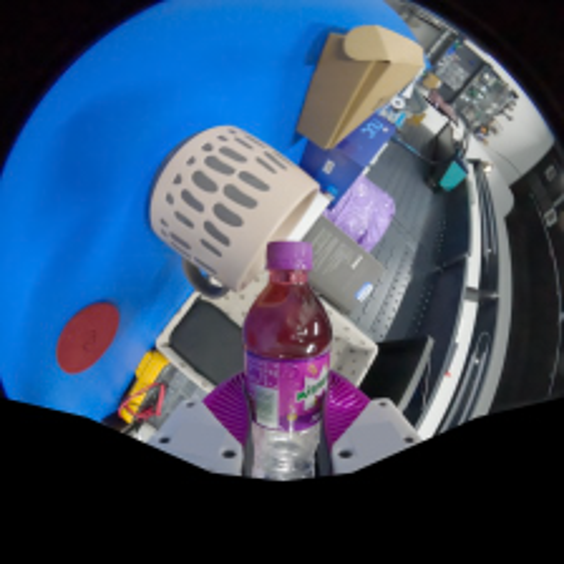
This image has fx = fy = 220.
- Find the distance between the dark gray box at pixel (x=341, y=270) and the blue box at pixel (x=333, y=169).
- ~8.2 inches
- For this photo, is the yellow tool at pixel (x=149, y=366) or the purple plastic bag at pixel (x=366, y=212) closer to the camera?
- the yellow tool
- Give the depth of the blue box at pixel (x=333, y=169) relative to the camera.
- ~13.5 inches
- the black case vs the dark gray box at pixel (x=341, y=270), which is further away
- the dark gray box
